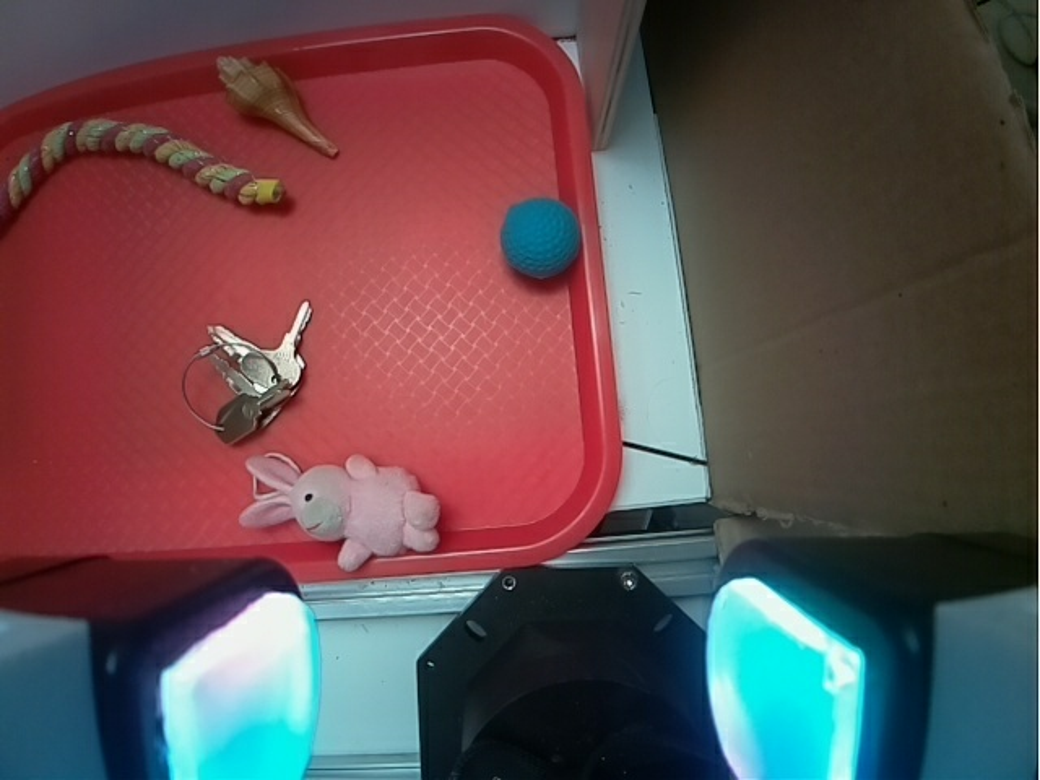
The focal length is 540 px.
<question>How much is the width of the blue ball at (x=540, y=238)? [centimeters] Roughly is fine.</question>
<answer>4</answer>
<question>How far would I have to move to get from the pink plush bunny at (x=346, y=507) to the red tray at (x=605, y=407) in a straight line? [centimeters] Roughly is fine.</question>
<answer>14</answer>
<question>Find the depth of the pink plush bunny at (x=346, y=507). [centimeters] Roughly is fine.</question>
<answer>26</answer>
